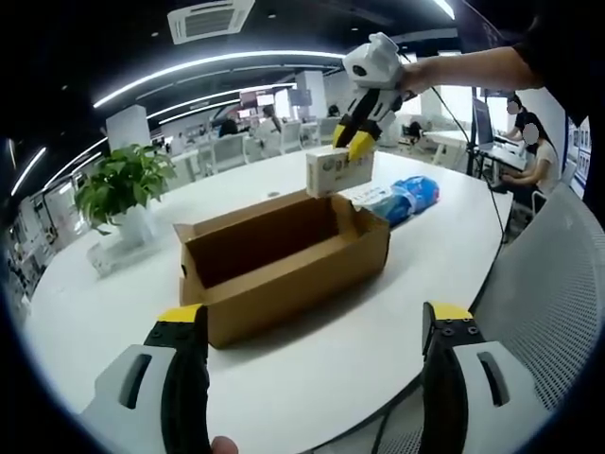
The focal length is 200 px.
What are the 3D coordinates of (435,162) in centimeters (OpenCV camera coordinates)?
(148.7, -68.3, 200.0)

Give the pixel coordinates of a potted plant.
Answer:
[129,194]

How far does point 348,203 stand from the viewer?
348mm

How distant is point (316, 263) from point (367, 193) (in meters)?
0.24

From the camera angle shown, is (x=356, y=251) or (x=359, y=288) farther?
(x=359, y=288)

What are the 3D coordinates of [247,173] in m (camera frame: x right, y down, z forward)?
(-0.311, -0.222, 0.924)

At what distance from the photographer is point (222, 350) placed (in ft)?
0.68

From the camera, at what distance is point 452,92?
10.139 ft

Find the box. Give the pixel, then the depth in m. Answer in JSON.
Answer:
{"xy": [284, 265], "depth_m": 0.348}

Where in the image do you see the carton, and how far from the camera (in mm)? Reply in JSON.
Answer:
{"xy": [338, 171], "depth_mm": 276}

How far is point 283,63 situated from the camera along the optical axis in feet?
14.39

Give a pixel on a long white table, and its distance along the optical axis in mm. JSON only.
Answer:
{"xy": [312, 365], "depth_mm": 188}

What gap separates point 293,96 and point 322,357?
4.22m

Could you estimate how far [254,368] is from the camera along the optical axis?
0.611 ft

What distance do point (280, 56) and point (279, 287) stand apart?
5.68m

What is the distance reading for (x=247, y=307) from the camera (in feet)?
0.66

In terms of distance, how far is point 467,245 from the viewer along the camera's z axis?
0.32 meters

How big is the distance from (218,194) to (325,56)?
17.658 ft

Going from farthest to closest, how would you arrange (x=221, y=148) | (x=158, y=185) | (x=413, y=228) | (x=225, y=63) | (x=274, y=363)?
(x=225, y=63)
(x=221, y=148)
(x=158, y=185)
(x=413, y=228)
(x=274, y=363)

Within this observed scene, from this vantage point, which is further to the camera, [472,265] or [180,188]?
[180,188]

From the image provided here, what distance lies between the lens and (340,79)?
17.682 ft
